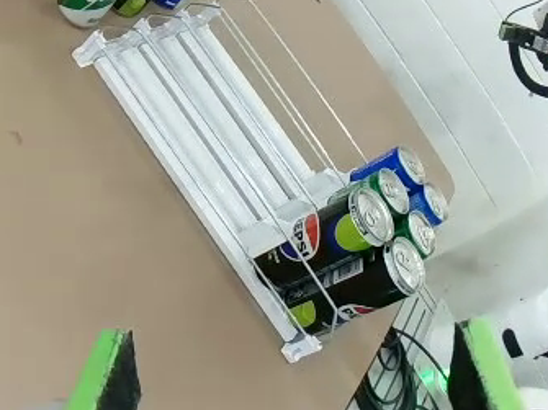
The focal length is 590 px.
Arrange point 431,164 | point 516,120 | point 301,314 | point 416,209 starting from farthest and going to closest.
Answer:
point 516,120 → point 431,164 → point 416,209 → point 301,314

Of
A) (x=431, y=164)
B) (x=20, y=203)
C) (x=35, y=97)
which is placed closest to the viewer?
(x=20, y=203)

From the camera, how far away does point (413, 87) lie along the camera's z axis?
6.867 ft

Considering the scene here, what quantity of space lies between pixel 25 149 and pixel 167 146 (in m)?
0.156

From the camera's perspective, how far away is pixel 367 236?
51.2cm

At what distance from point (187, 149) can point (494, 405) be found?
519 millimetres

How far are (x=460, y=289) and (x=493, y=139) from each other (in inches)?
24.48

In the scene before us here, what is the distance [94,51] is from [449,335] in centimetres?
84.6

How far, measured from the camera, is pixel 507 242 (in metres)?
2.108

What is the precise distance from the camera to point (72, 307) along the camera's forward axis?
43.4cm

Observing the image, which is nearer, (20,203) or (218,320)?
(20,203)

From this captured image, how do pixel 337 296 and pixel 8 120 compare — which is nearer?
pixel 8 120

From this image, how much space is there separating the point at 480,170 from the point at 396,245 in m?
1.675

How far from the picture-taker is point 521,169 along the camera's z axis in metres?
1.998

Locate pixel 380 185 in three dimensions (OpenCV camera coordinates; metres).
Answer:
(0.105, -0.018, 0.576)

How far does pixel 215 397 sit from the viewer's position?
0.501m

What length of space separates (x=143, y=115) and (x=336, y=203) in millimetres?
207

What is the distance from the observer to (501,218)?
2.093 metres

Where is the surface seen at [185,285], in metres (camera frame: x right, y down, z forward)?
(-0.079, 0.073, 0.530)

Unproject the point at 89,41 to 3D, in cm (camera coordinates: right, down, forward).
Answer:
(-17.6, -15.6, 53.3)

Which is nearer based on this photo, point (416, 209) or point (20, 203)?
point (20, 203)

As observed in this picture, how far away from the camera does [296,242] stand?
547mm

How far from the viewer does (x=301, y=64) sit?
880 millimetres
